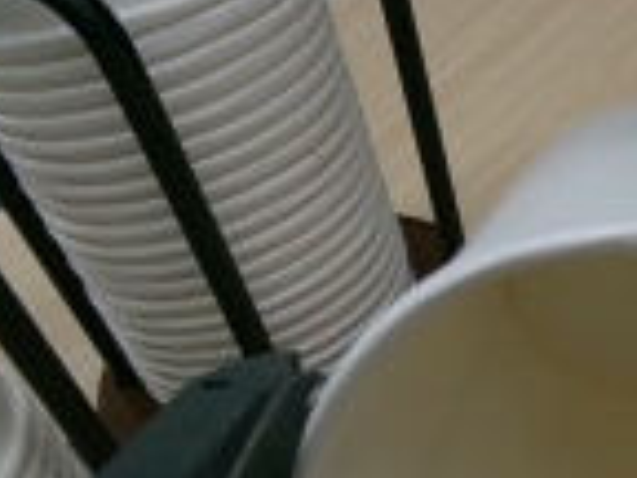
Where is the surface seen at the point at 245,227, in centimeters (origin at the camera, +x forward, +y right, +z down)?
(20.8, -1.4, -0.2)

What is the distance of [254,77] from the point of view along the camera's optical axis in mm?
196

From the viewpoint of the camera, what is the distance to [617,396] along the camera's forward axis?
0.506 ft

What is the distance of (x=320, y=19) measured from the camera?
211mm

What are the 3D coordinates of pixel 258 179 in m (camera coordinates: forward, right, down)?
(0.204, -0.011, -0.012)

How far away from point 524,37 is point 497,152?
0.088 m

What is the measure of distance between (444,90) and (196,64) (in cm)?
19.9

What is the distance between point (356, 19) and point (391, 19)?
0.245m

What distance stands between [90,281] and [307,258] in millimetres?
48

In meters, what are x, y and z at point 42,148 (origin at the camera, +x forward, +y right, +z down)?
(0.201, -0.050, -0.016)

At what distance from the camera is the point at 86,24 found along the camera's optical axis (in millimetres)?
166

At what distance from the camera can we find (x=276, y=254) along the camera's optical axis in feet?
0.697

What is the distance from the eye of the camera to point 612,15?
39.3cm

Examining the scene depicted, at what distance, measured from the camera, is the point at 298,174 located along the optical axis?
0.686ft

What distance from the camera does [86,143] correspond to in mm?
197

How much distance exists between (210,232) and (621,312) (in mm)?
79

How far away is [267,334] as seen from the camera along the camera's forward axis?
0.204 m

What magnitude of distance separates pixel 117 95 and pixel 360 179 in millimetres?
68
